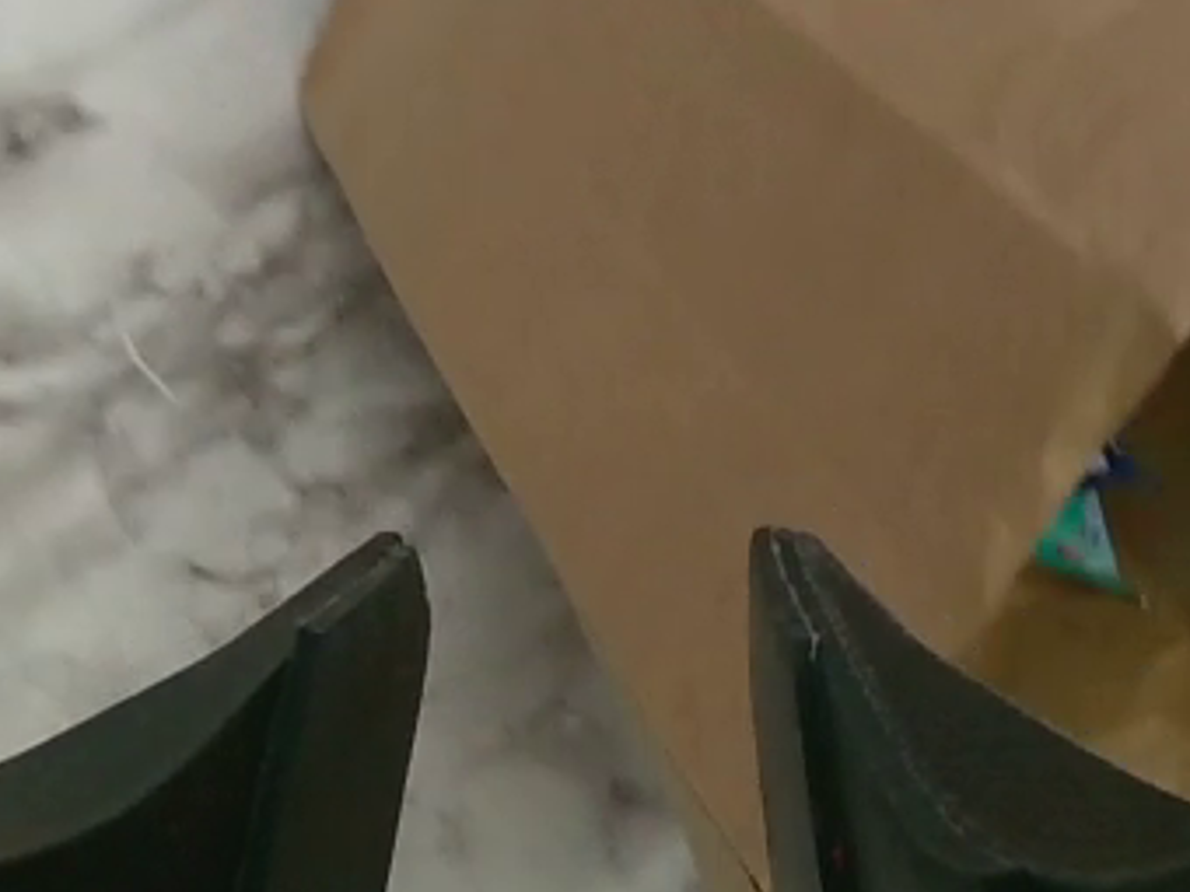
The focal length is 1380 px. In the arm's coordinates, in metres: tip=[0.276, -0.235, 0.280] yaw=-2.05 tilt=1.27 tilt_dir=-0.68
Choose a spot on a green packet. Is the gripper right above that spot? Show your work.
Green packet: at (1076, 547)
Spot straight below the gripper: (78, 742)
Gap right in the picture ≈ 0.249 m
Gap up in the picture ≈ 0.056 m
Picture right, in the arm's axes = (cos(yaw), sin(yaw)) = (cos(-2.05), sin(-2.05)) = (-0.461, -0.887)
Picture up, in the arm's axes = (-sin(yaw), cos(yaw)) = (0.887, -0.461)
Move = gap right × picture right + gap up × picture up = 0.249 × (-0.461, -0.887) + 0.056 × (0.887, -0.461) = (-0.065, -0.247) m
Goal = tip + move = (0.276, -0.235) + (-0.065, -0.247) = (0.211, -0.482) m
Distance to move = √((-0.065)² + (-0.247)²) = 0.255 m
Lined up (within 0.02 m)? 0.255 ≥ 0.02, so no
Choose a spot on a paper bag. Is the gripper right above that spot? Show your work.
Paper bag: at (820, 169)
Spot straight below the gripper: (78, 742)
Gap right in the picture ≈ 0.068 m
Gap up in the picture ≈ 0.082 m
Picture right, in the arm's axes = (cos(yaw), sin(yaw)) = (cos(-2.05), sin(-2.05)) = (-0.461, -0.887)
Picture up, in the arm's axes = (-sin(yaw), cos(yaw)) = (0.887, -0.461)
Move = gap right × picture right + gap up × picture up = 0.068 × (-0.461, -0.887) + 0.082 × (0.887, -0.461) = (0.041, -0.098) m
Goal = tip + move = (0.276, -0.235) + (0.041, -0.098) = (0.317, -0.333) m
Distance to move = √(0.041² + (-0.098)²) = 0.106 m
Lined up (within 0.02 m)? 0.106 ≥ 0.02, so no
